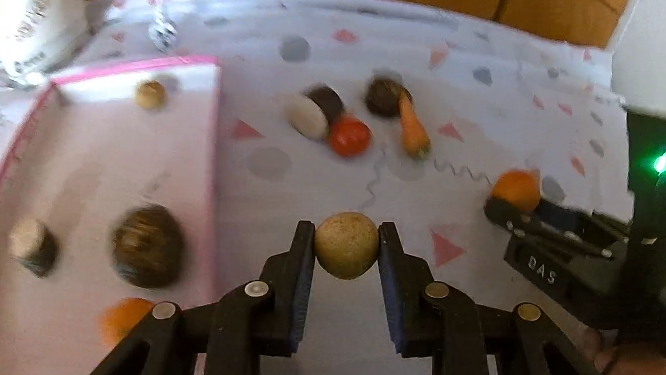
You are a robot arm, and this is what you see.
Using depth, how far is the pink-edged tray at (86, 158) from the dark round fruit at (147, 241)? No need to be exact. Taking depth into account, the pink-edged tray at (86, 158) and the dark round fruit at (147, 241) are 121 mm apart.
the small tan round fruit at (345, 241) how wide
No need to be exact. The small tan round fruit at (345, 241) is approximately 22 mm in width.
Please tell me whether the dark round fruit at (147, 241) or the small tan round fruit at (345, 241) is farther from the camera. In this photo, of the dark round fruit at (147, 241) and the small tan round fruit at (345, 241), the more distant one is the dark round fruit.
